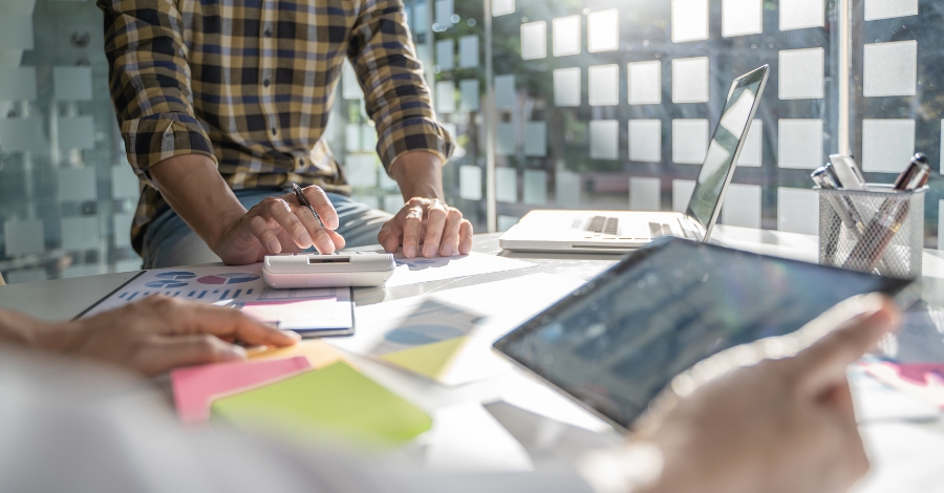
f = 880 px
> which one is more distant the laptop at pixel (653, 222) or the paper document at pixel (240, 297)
The laptop
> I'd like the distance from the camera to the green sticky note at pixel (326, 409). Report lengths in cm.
49.9 centimeters
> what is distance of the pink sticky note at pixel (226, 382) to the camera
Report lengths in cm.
53.7 centimeters
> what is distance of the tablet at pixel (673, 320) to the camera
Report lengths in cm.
51.9 centimeters
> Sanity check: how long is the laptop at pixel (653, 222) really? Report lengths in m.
0.375 meters
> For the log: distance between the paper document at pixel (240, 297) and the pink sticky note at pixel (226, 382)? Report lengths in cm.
24.5 centimeters
